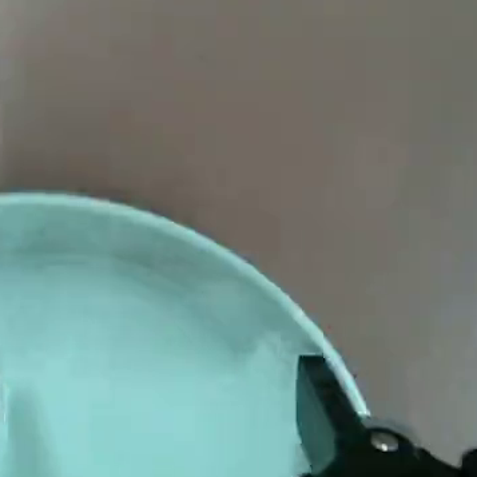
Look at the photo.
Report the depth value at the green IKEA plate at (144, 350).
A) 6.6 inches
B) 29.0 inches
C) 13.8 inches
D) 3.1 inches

A)

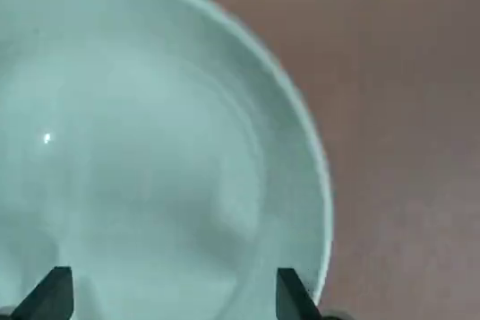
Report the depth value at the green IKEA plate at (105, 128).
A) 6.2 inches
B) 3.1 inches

A)

